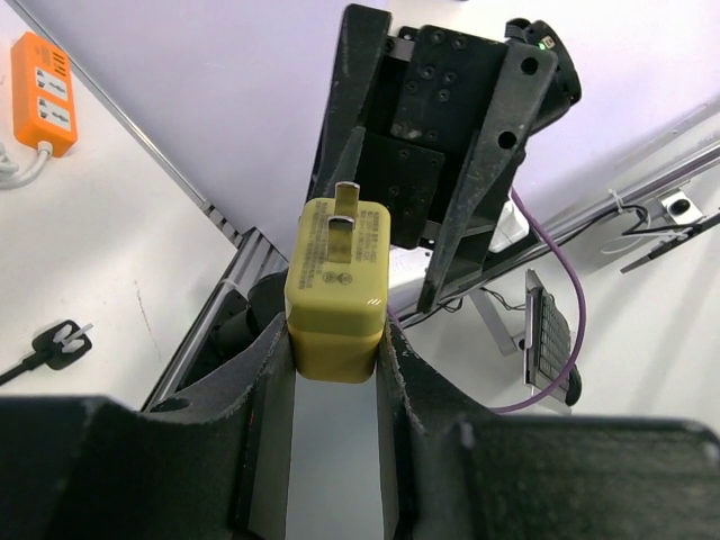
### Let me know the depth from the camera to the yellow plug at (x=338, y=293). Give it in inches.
4.4 inches

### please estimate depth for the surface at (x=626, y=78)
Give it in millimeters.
645 millimeters

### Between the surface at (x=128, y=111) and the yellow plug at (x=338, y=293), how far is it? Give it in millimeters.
741 millimeters

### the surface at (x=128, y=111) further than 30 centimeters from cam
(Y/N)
Y

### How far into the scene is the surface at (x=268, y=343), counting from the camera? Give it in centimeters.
11.5 centimeters

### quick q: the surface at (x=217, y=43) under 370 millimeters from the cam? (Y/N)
N

